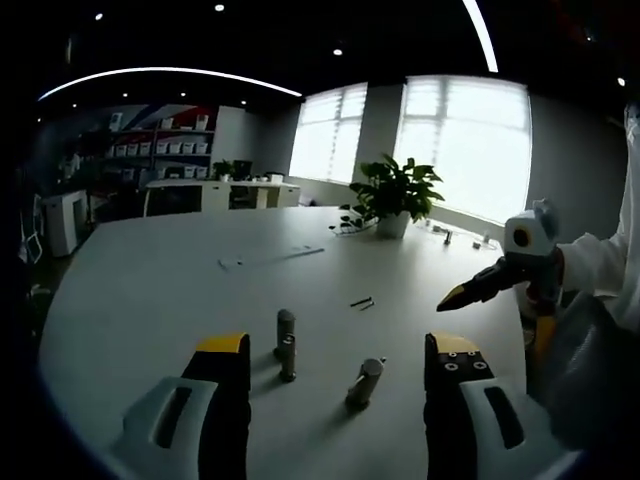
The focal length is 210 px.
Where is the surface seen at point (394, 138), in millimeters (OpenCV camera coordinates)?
(810, -1409, 2499)

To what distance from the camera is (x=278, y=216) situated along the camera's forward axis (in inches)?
37.55

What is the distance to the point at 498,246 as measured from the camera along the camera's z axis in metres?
1.272

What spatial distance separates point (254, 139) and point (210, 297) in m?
5.781

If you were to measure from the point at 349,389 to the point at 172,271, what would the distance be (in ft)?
1.291

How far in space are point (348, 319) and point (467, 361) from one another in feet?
0.860

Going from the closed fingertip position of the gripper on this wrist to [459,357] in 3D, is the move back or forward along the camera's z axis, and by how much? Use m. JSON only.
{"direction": "back", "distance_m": 0.041}

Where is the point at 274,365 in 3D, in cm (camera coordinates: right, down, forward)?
(-6.9, 14.2, 21.0)

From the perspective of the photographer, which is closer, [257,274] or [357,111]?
[257,274]

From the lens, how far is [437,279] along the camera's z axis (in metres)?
0.526

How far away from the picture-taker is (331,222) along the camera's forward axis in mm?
987

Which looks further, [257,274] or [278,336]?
[257,274]

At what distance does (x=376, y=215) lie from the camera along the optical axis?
2.622ft

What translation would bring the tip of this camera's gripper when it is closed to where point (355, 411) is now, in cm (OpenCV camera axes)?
(1.8, 11.2, 4.9)

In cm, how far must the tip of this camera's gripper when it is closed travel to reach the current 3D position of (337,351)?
15.8

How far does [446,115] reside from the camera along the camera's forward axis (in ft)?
6.525

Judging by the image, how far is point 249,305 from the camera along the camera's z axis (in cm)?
30.9

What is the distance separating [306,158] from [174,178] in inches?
123.80

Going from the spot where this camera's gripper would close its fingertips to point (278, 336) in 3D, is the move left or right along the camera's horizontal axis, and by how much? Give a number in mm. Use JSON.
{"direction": "left", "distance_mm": 65}

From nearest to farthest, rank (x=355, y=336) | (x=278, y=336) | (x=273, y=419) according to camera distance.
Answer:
(x=273, y=419) < (x=278, y=336) < (x=355, y=336)

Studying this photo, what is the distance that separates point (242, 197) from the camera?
4149 millimetres

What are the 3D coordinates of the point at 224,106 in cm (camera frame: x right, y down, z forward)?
(-279.7, -350.7, 401.5)

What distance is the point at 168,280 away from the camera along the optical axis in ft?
1.009

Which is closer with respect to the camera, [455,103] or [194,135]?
[455,103]

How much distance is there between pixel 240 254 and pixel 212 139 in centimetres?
516.8

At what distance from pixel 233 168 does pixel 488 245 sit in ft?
11.084

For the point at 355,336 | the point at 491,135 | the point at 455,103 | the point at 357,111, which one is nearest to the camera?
the point at 355,336
